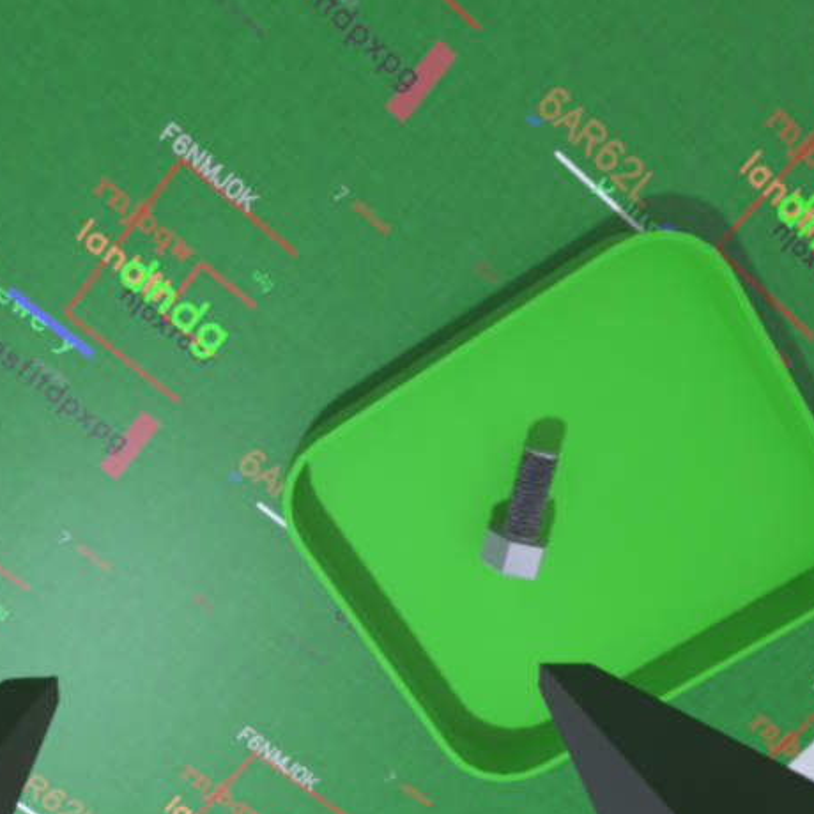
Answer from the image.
Query: How far should the hand move laterally to line up with the tray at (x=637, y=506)? (in centimeters) Use signs: + is right.
Result: 19.7
Query: How far must the end effector move forward until its tips are level with the bolt? (in centimeters)
Result: 30.0
Query: The point at (x=813, y=452) sits on which side of the fingers, left or right?
Result: right
Query: Where is the bolt left-right relative to the gripper fingers, and how far? (in centimeters) Use signs: + is right.
Result: 12.6
Query: Distance from the jaw tips to the tray along the approach axis? (in centimeters)
Result: 32.1
Query: What is the distance that the fingertips are from the point at (x=510, y=696)? (in centimeters)
Result: 40.2
Query: would 70 cm of forward travel leave the gripper short of the point at (x=813, y=452)
Write 1 for yes and 0 for no.
Result: 0
